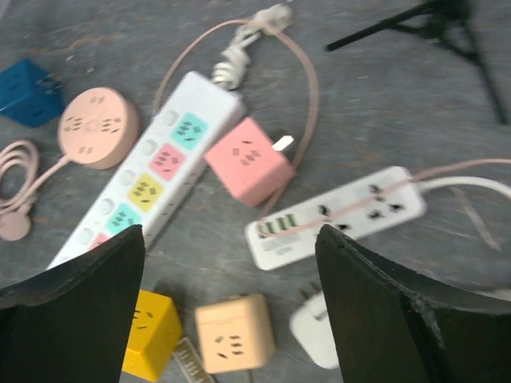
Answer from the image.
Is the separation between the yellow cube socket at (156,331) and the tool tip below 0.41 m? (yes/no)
Yes.

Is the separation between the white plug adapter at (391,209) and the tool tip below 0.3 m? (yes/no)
Yes.

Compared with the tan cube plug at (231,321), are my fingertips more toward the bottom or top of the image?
Top.

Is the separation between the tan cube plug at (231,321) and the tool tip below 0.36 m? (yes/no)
Yes.

